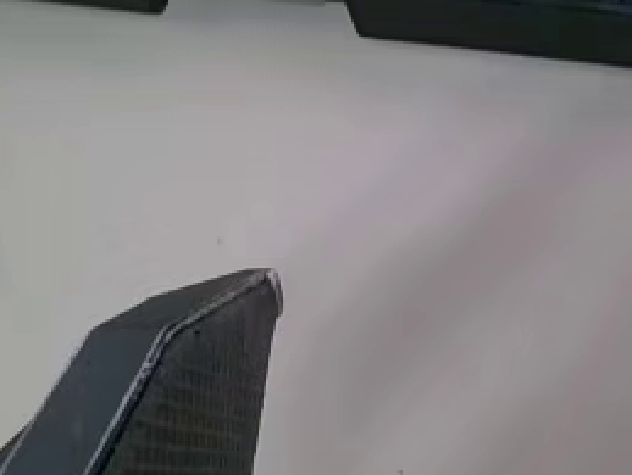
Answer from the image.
Guess how far the point at <440, 210> is from the lens.
A. 16.2 cm
B. 6.5 cm
C. 10.2 cm
Answer:
A
Given the point at <230, 18> and the point at <616, 154>, return the one farther from the camera.
A. the point at <230, 18>
B. the point at <616, 154>
Answer:
A
Would you say the point at <630, 10> is behind the point at <181, 405>, depth-wise, from the camera's view?
A. Yes
B. No
Answer:
A
Work out how far the point at <425, 164> is from the camera's viewpoint.
A. 36.1 cm
B. 24.7 cm
C. 16.9 cm
Answer:
C
For this image, determine the depth of the point at <430, 32>.
A. 88.1 cm
B. 18.4 cm
C. 40.3 cm
D. 8.4 cm
Answer:
B
